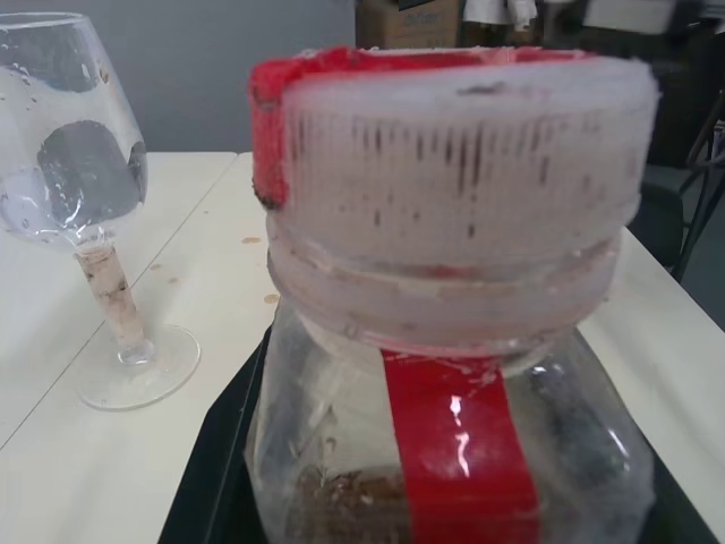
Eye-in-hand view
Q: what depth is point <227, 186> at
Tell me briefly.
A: Around 496 millimeters.
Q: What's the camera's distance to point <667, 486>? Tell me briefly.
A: It's 64 millimeters away.
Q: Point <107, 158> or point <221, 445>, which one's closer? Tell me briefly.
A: Point <221, 445>, it seems.
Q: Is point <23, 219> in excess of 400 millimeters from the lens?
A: No
